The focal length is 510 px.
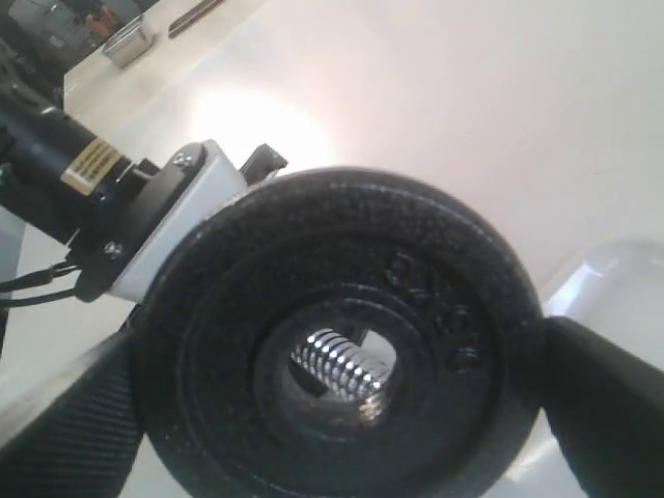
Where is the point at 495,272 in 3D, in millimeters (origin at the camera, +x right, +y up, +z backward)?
(30, -8, -92)

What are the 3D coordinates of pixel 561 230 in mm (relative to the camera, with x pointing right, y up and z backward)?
(122, -2, -272)

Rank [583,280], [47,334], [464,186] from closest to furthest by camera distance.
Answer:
[583,280], [464,186], [47,334]

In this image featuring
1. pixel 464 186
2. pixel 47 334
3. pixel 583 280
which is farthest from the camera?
pixel 47 334

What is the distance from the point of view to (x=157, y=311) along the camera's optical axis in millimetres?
90

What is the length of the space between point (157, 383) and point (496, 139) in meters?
0.30

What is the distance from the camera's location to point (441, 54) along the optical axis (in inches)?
18.27

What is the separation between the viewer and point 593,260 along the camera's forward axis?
0.25 metres

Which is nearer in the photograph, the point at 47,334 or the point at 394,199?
the point at 394,199

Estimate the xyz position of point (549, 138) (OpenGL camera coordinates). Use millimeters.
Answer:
(136, 55, -321)

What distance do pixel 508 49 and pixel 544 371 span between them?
14.71 inches

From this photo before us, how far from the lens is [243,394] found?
0.09 m

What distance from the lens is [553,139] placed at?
31.9cm

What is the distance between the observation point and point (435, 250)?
0.09m

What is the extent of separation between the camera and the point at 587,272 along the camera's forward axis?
0.25 meters

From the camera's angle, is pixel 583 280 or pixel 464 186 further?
pixel 464 186

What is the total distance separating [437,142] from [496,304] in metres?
0.30

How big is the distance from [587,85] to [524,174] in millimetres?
83

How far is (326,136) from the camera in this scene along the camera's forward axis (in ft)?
1.54

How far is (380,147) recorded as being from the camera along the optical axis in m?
0.41

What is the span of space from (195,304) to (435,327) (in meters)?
0.04

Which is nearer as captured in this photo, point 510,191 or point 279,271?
point 279,271
